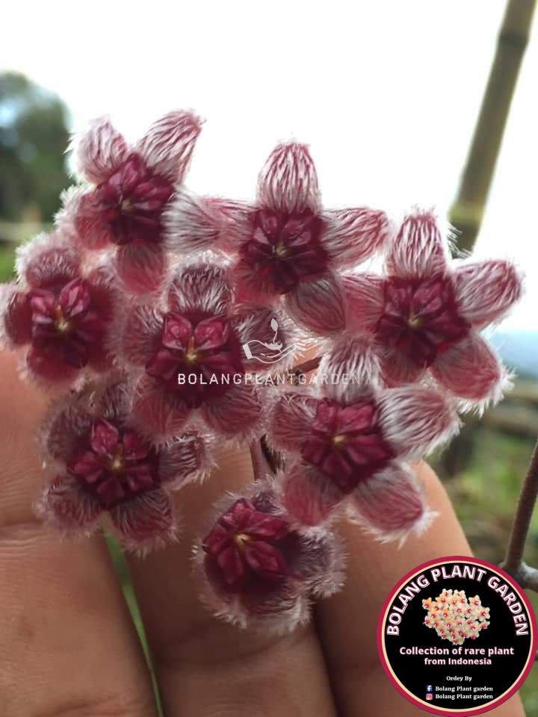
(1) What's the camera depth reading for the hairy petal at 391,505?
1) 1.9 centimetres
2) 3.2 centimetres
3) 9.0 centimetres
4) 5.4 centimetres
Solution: 3) 9.0 centimetres
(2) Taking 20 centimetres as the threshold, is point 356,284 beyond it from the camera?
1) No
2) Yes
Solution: 1) No
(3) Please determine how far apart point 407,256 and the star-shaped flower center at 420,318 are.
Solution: 0.6 centimetres
